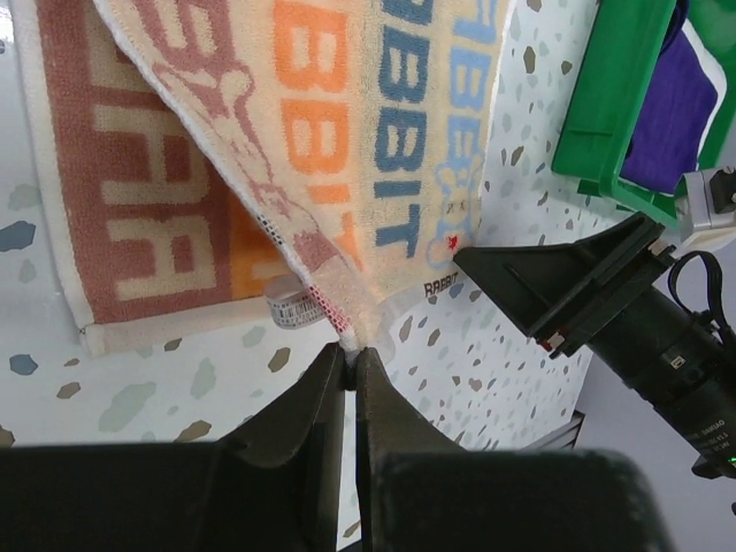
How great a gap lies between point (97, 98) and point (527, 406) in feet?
1.755

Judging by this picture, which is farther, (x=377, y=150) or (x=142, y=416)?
(x=377, y=150)

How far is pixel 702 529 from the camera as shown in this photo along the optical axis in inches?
24.54

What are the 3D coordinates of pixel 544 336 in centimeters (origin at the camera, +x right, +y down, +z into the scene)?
(10.8, 3.6, 28.5)

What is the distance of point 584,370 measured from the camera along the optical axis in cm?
68.0

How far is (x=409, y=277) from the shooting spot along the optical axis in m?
0.299

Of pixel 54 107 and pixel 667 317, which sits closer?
pixel 54 107

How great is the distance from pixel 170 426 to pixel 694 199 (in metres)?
0.325

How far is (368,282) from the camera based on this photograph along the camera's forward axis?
0.885 feet

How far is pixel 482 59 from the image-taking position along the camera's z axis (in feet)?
0.941

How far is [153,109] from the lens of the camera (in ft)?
0.555

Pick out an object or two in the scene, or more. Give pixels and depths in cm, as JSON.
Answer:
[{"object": "lettered towel", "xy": [345, 138], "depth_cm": 22.9}]

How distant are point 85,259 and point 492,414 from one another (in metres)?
0.424

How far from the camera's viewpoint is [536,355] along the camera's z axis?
524 millimetres

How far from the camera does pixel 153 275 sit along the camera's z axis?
0.613ft

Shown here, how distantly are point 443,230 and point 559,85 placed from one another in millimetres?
185

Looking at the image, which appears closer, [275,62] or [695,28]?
[275,62]

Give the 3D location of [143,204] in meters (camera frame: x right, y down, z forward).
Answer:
(-0.092, -0.030, 0.176)
